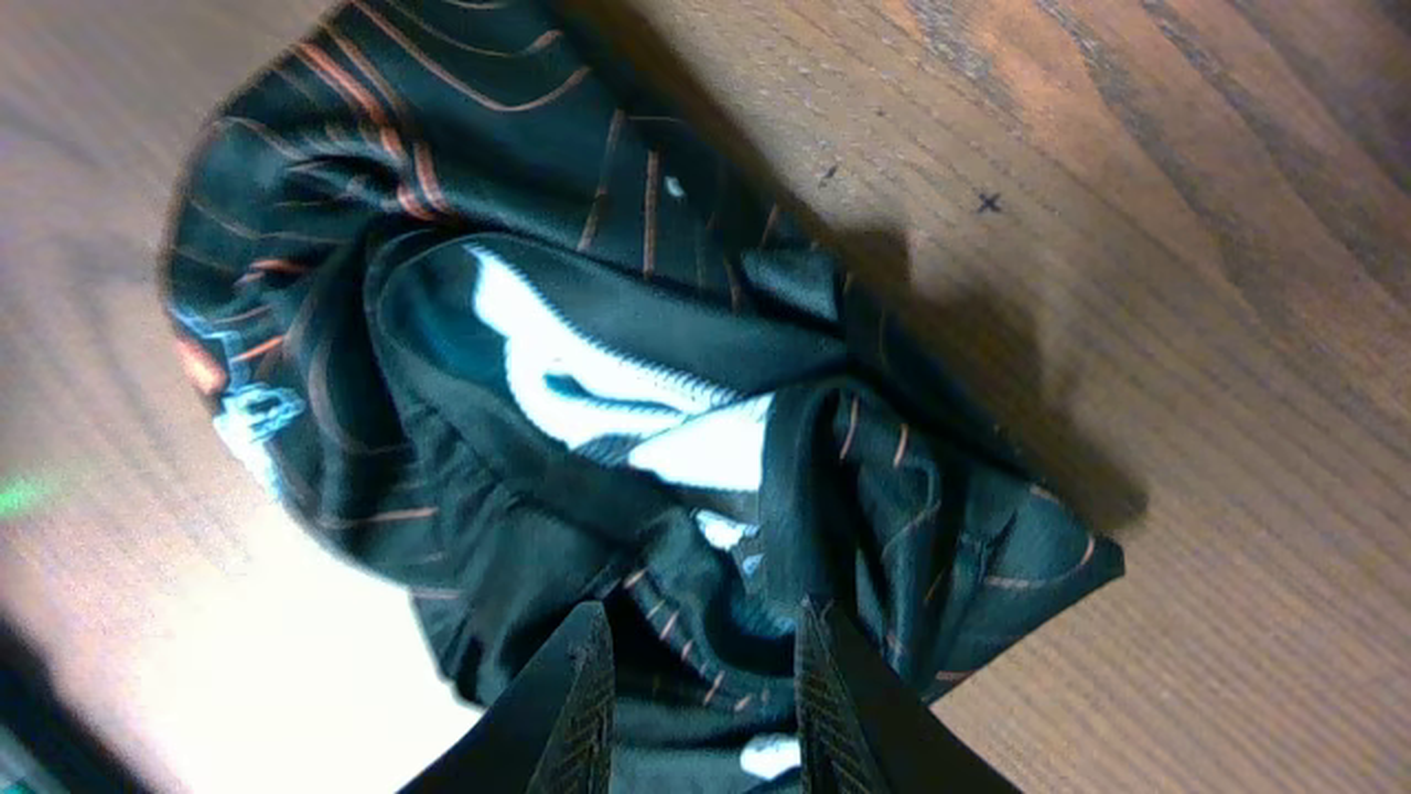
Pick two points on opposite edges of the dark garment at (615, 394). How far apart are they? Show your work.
Real size ≈ 13.4 cm
Edges: (415, 592), (792, 221)
Apparent size = √((792 − 415)² + (592 − 221)²) = 529 px
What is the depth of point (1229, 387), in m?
0.162
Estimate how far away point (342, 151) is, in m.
0.158
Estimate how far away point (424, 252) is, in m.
0.154
